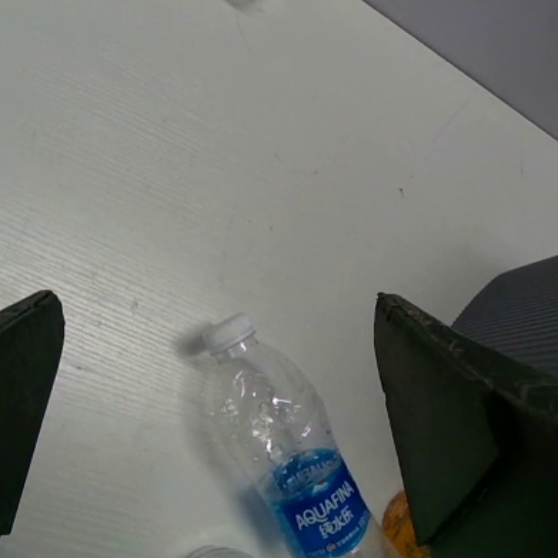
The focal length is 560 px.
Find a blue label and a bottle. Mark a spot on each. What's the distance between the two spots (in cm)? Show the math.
Blue label: at (324, 515), depth ≈ 31.9 cm
Bottle: at (270, 421), depth ≈ 34.3 cm
Offset in the image plane ≈ 5.5 cm
Depth offset = 34.3 - 31.9 = 2.4 cm
Total distance = √(offset in the image plane² + depth offset²) = √(5.5² + 2.4²) = 6.0 cm
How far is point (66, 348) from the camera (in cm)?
33.4
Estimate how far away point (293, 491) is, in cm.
32.5
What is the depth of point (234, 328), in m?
0.338
